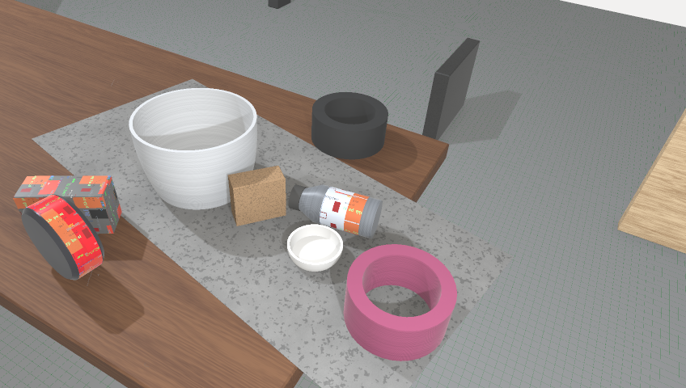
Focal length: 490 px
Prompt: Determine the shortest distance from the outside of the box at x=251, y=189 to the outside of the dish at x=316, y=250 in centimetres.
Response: approx. 4.2 centimetres

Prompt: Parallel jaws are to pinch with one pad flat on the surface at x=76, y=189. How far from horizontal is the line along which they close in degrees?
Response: approx. 90°

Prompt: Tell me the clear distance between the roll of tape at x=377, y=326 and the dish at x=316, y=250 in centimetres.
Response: approx. 3.2 centimetres

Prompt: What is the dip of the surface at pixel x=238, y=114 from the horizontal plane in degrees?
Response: approx. 87°

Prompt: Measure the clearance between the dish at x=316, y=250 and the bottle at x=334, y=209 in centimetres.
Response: approx. 0.4 centimetres

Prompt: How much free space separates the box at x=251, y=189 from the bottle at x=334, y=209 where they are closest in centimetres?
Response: approx. 0.5 centimetres

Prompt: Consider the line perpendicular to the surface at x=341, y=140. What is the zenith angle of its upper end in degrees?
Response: approx. 90°

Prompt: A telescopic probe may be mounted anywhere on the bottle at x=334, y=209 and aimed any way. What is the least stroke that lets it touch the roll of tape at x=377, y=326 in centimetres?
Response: approx. 4.4 centimetres

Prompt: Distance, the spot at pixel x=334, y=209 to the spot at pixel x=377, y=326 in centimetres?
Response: approx. 16.4 centimetres

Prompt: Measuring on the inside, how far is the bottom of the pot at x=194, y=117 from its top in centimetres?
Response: approx. 8.8 centimetres

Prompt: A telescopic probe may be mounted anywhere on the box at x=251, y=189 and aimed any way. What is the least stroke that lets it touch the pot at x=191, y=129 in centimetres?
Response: approx. 0.6 centimetres

